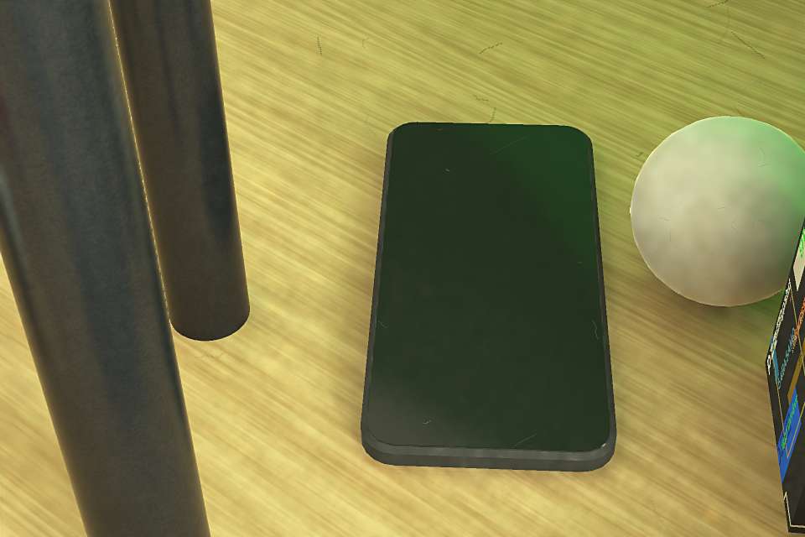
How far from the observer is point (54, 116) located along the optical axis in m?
0.187

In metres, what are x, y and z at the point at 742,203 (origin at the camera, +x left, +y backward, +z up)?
(-0.095, -0.365, 0.018)

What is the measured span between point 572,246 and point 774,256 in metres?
0.067

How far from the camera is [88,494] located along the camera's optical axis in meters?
0.251

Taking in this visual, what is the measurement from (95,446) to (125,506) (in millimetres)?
18

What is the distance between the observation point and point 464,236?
416 millimetres

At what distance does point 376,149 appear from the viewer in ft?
1.513

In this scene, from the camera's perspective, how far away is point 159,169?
351 mm

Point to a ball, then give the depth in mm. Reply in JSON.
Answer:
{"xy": [721, 210], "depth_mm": 366}

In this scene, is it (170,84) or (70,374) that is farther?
(170,84)

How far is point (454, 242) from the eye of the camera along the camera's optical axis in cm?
41.4

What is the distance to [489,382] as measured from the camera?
0.372 metres

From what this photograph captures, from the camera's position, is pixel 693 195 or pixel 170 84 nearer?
pixel 170 84

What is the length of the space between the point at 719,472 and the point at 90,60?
0.233m

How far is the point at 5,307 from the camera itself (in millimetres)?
407

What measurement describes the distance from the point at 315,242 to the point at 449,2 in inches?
5.88

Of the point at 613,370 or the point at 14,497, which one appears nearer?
the point at 14,497

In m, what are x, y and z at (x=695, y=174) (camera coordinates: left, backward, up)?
(-0.083, -0.371, 0.027)
